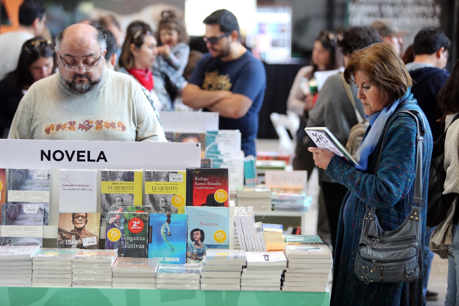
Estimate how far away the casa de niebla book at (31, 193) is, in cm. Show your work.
Opposite edges: (43, 169), (43, 224)
Real size ≈ 22.0 cm
Size in pixels = 224 - 169 = 55 px
Focal length ≈ 1700 px
Distance = focal length * real size / size in pixels = 1700 * 22.0 / 55 = 680.0 cm
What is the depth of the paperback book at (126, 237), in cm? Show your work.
Opposite edges: (126, 212), (126, 256)
Real size ≈ 17.6 cm
Size in pixels = 256 - 212 = 44 px
Distance = focal length * real size / size in pixels = 1700 * 17.6 / 44 = 680.0 cm
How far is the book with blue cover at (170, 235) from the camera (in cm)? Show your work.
Opposite edges: (168, 213), (168, 263)
Real size ≈ 19.5 cm
Size in pixels = 263 - 213 = 50 px
Distance = focal length * real size / size in pixels = 1700 * 19.5 / 50 = 663.0 cm
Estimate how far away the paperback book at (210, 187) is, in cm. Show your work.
Opposite edges: (186, 187), (228, 187)
Real size ≈ 16.8 cm
Size in pixels = 228 - 186 = 42 px
Distance = focal length * real size / size in pixels = 1700 * 16.8 / 42 = 680.0 cm
